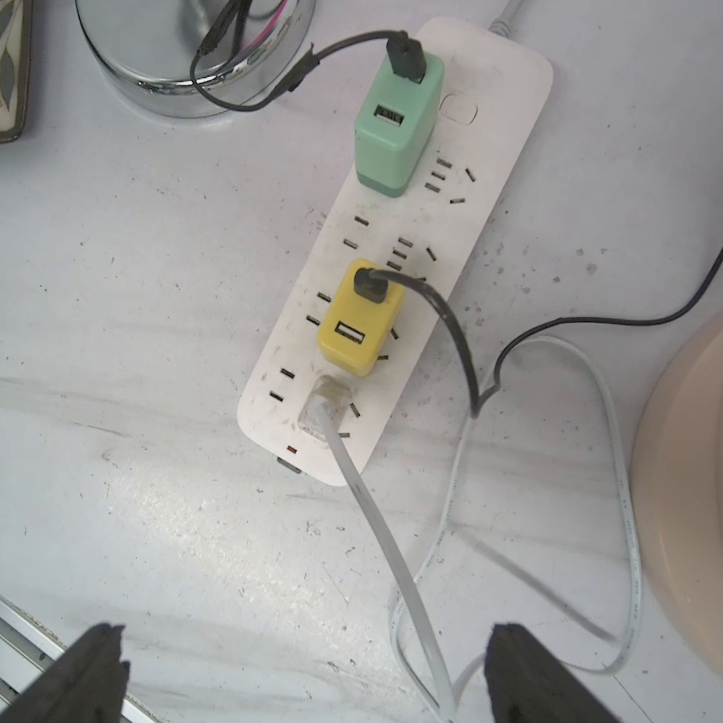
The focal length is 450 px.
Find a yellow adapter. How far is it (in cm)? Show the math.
Pixel: (358, 321)
Opposite edges: (331, 303), (389, 331)
Apparent span = sqrt((389 - 331)^2 + (331 - 303)^2) = 64 px
Physical span: about 2.7 cm
Depth = focal length * physical span / apparent span = 450 * 2.7 / 64 = 19.0 cm
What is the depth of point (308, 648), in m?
0.26
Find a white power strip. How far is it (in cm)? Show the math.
Pixel: (416, 233)
Opposite edges: (326, 217), (456, 281)
Apparent span = sqrt((456 - 326)^2 + (281 - 217)^2) = 145 px
Physical span: about 7.6 cm
Depth = focal length * physical span / apparent span = 450 * 7.6 / 145 = 23.6 cm
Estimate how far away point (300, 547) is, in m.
0.26
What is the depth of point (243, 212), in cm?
27.5
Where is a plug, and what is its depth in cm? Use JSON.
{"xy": [402, 102], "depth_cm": 19.6}
